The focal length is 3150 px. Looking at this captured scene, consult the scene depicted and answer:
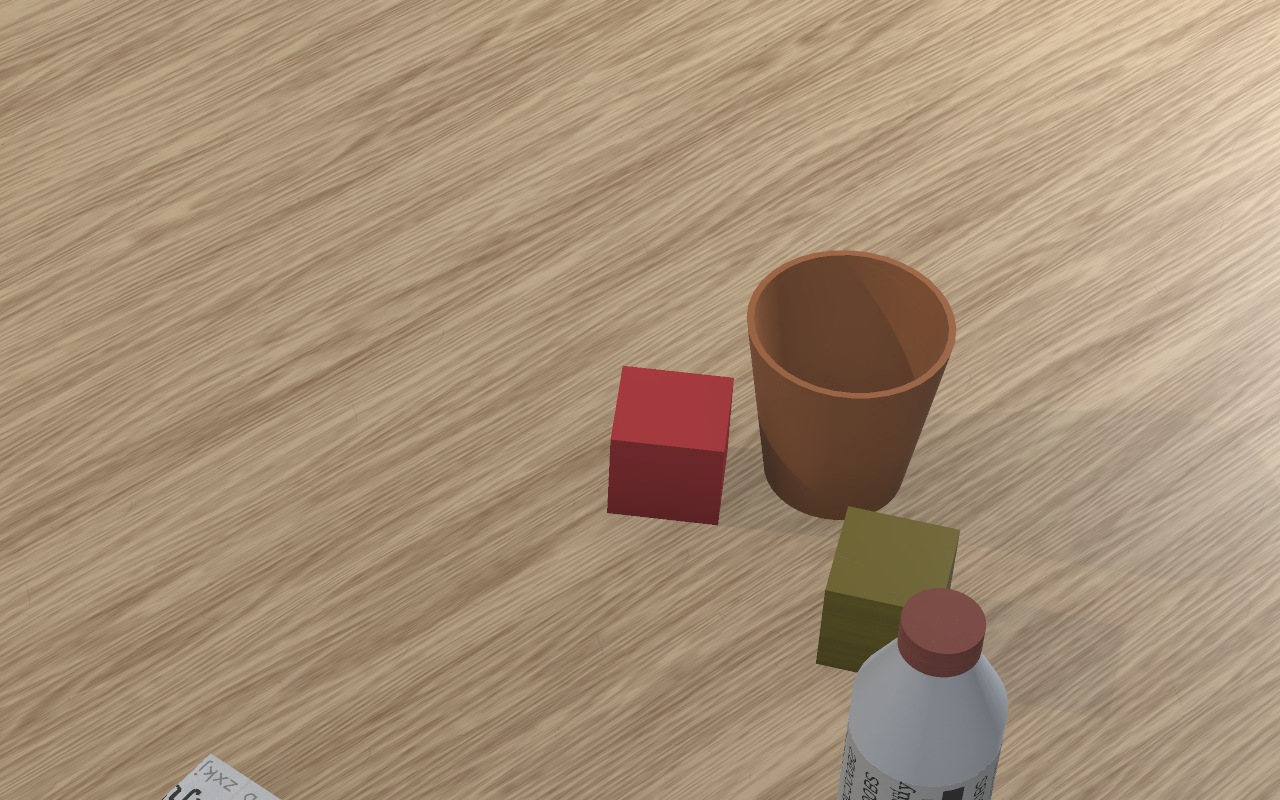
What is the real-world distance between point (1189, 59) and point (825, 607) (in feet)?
1.431

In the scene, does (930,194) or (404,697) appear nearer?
(404,697)

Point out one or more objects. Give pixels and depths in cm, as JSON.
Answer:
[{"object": "block", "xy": [669, 445], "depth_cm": 129.3}, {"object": "cube", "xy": [878, 582], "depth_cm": 124.6}]

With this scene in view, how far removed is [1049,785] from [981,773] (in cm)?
11.2

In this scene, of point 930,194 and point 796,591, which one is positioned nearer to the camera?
point 796,591

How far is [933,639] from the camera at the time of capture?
109.8 centimetres

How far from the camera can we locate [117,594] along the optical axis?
50.63 inches

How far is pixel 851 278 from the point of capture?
132.2 cm

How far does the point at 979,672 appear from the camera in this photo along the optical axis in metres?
1.116

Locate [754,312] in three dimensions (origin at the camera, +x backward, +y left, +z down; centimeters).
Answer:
(-128.9, -4.7, -3.6)

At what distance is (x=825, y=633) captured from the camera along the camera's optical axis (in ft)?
4.135

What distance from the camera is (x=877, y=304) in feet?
4.351

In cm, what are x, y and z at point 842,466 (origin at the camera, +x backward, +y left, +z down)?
(-129.7, -8.3, 2.7)

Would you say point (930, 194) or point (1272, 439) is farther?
point (930, 194)

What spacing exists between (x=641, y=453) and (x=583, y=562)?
0.052m

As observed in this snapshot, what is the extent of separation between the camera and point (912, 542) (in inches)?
49.65

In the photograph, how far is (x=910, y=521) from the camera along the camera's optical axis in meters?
1.269

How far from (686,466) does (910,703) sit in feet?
0.717
